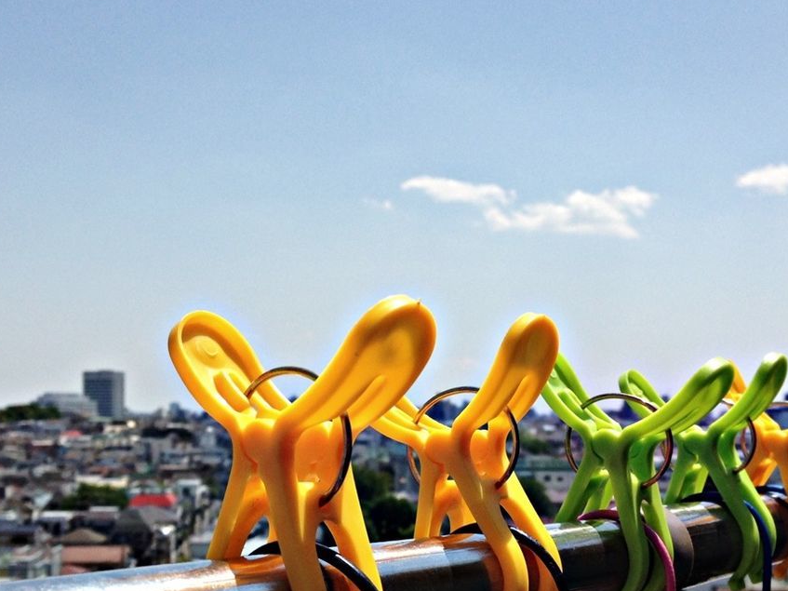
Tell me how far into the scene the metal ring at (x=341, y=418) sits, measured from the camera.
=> roughly 42.1 cm
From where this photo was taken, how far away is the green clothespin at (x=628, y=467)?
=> roughly 53.1 cm
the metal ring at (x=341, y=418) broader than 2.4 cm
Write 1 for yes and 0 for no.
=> 1
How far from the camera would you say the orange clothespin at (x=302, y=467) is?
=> roughly 42.6 cm
